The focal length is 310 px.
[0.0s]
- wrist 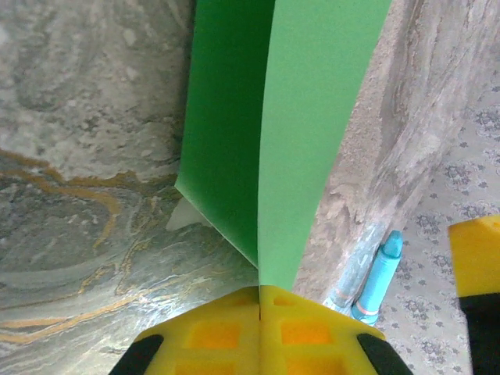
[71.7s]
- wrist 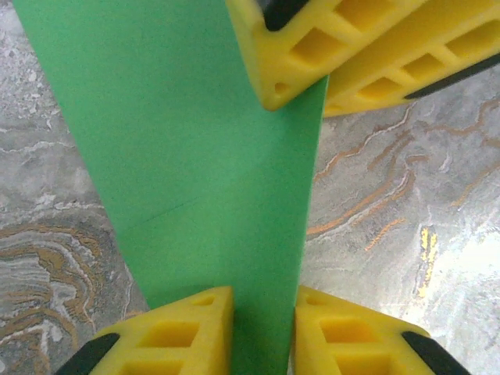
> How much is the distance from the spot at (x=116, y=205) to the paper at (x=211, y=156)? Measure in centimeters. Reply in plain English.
Measured point to point, the spot at (x=116, y=205) and the paper at (x=211, y=156) are 3.5 centimeters apart.
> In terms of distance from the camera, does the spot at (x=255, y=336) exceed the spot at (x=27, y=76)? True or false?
False
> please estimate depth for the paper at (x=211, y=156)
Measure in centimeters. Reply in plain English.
In this image, the depth of the paper at (x=211, y=156) is roughly 10.4 centimeters.
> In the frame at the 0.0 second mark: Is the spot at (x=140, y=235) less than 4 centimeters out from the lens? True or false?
False
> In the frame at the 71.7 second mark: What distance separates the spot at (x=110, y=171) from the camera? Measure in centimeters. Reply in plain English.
Relative to the camera, the spot at (x=110, y=171) sits at a depth of 10.3 centimeters.
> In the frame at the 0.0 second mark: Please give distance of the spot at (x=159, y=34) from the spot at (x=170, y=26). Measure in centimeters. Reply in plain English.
The distance of the spot at (x=159, y=34) from the spot at (x=170, y=26) is about 0.3 centimeters.
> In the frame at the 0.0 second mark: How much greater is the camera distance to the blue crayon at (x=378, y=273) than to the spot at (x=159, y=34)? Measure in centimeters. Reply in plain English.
The additional distance from the camera to the blue crayon at (x=378, y=273), beyond the spot at (x=159, y=34), is 40.4 centimeters.
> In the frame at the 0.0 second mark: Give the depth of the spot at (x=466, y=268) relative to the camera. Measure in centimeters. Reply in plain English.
From where the picture was taken, the spot at (x=466, y=268) is about 17.1 centimeters away.
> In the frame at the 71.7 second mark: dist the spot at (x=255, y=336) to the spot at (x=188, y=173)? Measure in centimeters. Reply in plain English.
From the spot at (x=255, y=336) to the spot at (x=188, y=173) it is 5.5 centimeters.
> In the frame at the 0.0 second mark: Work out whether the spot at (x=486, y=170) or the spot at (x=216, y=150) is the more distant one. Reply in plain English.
Between the spot at (x=486, y=170) and the spot at (x=216, y=150), the object deeper in the scene is the spot at (x=486, y=170).
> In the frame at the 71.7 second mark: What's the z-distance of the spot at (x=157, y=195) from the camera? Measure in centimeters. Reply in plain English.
Along the camera's viewing axis, the spot at (x=157, y=195) is 10.0 centimeters out.
